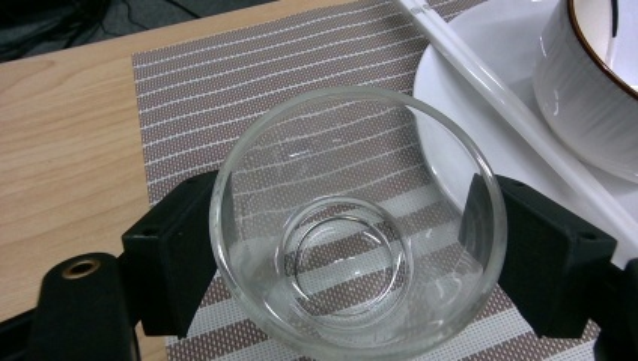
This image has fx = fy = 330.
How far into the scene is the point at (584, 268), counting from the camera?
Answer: ~68mm.
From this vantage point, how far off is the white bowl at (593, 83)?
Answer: ~125mm.
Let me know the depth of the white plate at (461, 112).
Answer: ~186mm.
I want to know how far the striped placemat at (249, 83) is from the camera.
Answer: ~207mm.
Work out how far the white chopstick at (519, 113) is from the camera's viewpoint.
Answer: ~168mm.
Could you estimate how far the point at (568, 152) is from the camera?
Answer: ~157mm.
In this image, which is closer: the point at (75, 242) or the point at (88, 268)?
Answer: The point at (88, 268).
